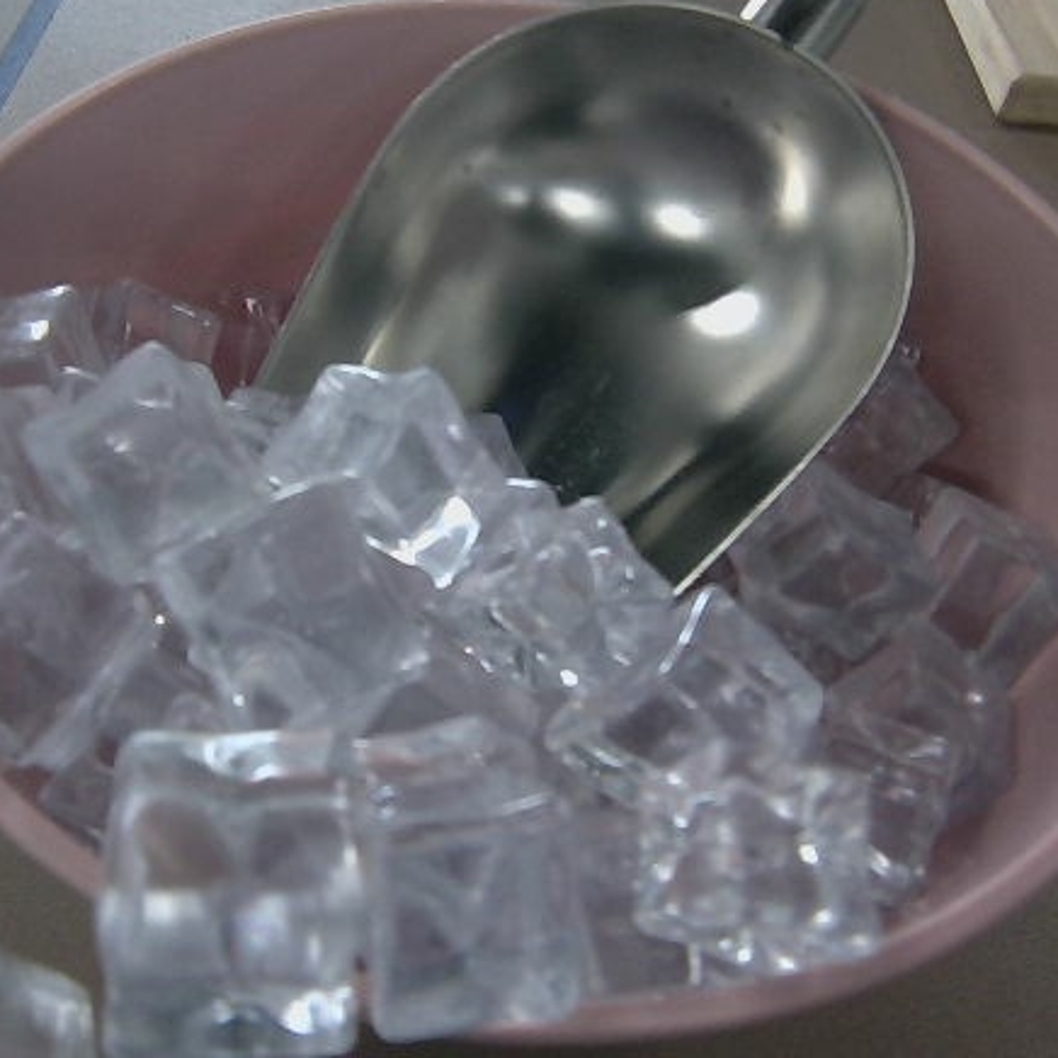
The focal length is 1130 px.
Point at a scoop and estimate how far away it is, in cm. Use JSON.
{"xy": [634, 226], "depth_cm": 20.9}
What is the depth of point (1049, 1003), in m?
0.206
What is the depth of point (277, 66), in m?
0.230
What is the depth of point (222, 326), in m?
0.231
